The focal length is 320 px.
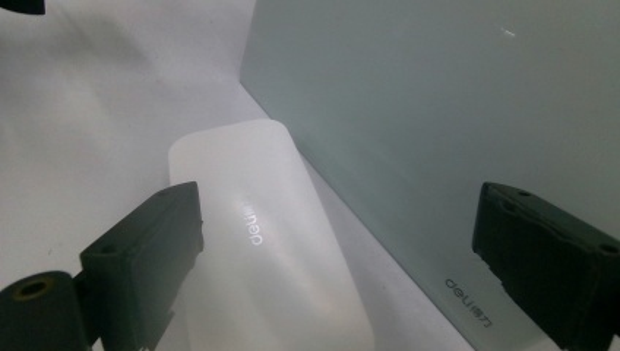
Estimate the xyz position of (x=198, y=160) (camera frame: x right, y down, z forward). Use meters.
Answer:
(-0.054, -0.008, 0.155)

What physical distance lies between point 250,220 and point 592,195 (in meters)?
0.115

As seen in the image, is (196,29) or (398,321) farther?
(196,29)

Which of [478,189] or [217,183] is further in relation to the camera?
[217,183]

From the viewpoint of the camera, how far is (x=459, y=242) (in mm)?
124

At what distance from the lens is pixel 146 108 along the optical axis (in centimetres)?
20.7

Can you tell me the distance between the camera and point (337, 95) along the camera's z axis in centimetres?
15.8

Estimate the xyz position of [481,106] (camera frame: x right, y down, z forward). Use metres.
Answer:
(0.059, -0.024, 0.107)

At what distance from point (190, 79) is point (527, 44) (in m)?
0.202

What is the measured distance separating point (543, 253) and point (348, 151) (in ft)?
0.334

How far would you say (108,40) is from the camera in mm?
252

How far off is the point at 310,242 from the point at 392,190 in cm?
4.5

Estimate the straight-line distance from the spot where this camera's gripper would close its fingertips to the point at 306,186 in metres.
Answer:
0.038

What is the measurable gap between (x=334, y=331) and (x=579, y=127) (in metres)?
0.097

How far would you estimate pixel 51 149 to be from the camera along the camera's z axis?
0.601 feet

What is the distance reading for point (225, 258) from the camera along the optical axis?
125mm

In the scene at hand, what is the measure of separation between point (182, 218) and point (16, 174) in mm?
156

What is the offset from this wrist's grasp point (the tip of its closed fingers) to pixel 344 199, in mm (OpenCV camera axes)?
(10, 4, 58)

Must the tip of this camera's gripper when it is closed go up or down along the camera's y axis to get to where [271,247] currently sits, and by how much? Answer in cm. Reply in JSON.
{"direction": "down", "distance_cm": 2.0}

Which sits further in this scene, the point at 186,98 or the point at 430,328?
the point at 186,98

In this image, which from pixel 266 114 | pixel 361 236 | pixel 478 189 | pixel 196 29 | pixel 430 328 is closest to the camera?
pixel 478 189

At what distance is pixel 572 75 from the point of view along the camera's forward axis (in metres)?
0.087

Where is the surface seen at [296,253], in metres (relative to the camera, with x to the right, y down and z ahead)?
(-0.005, 0.031, 0.125)

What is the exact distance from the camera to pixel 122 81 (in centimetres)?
22.2

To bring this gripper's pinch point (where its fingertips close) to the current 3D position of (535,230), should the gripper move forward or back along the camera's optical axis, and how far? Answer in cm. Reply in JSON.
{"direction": "back", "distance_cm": 4.3}

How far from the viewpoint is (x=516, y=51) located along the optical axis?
9.6 centimetres

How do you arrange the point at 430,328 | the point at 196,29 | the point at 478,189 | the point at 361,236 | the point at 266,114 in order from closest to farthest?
the point at 478,189, the point at 430,328, the point at 361,236, the point at 266,114, the point at 196,29
